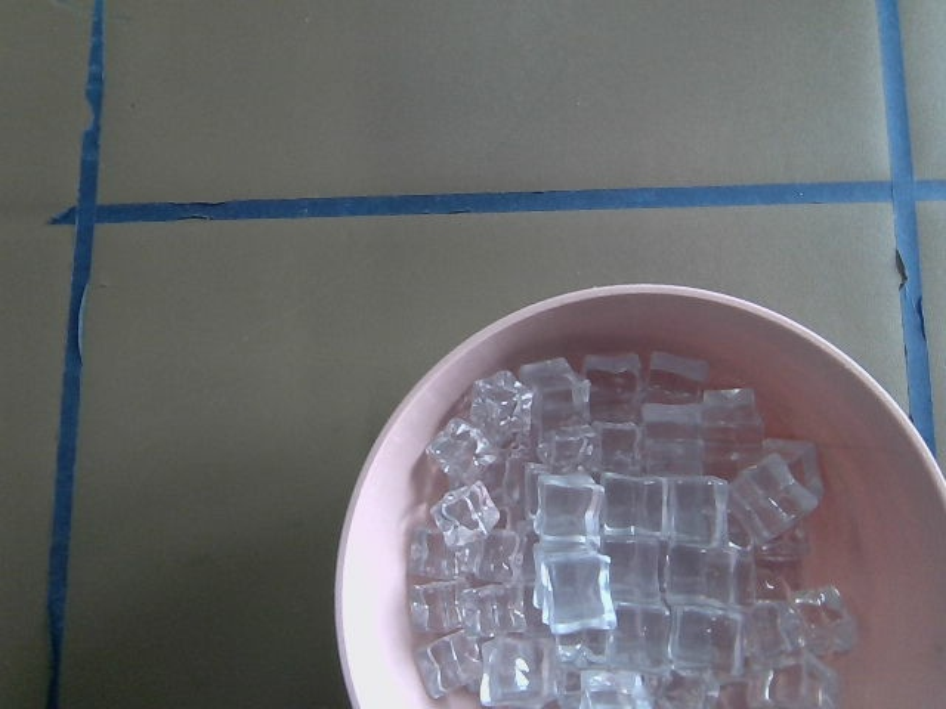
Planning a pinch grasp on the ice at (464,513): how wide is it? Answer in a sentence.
The real width of the ice at (464,513) is roughly 0.9 inches.
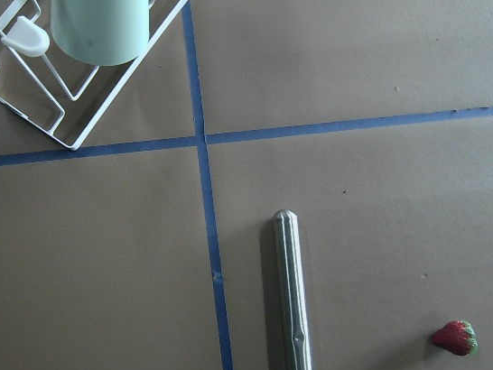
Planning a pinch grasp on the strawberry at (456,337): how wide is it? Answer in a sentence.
The real width of the strawberry at (456,337) is roughly 1.4 inches.
